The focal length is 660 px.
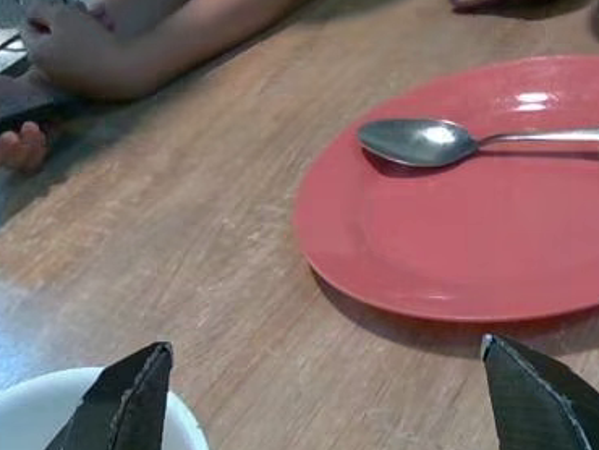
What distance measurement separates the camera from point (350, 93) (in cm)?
44.7

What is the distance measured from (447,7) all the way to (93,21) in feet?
0.974

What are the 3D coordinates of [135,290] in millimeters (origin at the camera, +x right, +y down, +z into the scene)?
(-87, 35, 344)

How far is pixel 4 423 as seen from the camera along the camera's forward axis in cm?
22.3

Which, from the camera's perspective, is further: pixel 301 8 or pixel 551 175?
pixel 301 8

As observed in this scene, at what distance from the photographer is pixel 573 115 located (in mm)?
329

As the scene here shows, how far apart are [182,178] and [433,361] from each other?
24.3cm

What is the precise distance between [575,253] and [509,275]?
0.026 m

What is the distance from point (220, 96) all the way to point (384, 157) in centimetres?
21.4

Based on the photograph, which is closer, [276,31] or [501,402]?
[501,402]

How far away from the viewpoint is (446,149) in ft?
1.095

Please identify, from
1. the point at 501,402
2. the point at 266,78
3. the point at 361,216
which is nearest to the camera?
the point at 501,402

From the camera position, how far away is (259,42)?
1.919 feet

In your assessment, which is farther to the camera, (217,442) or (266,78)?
(266,78)

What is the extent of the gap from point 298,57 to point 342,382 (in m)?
0.342

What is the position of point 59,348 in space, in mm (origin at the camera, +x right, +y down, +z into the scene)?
(-122, 63, 326)

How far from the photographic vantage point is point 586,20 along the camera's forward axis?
42.0 cm

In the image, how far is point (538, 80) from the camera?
0.353 m

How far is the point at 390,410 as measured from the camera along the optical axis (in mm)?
229

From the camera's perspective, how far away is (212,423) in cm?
24.9

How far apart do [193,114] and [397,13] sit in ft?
0.586

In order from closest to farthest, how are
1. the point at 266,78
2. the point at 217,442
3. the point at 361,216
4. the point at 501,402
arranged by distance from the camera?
the point at 501,402, the point at 217,442, the point at 361,216, the point at 266,78

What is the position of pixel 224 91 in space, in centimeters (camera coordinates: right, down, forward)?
(-6.0, -10.4, 52.7)
